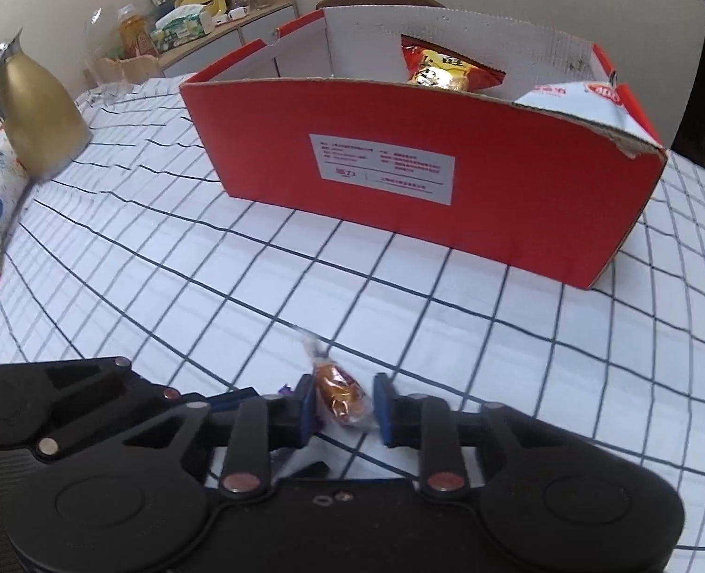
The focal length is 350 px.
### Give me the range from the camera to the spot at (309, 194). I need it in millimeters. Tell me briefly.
Looks like 225 mm.

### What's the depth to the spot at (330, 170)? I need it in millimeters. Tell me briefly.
About 197 mm from the camera.

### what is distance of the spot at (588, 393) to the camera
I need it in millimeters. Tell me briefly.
Roughly 148 mm.

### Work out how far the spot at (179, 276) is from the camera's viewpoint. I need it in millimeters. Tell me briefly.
About 225 mm from the camera.

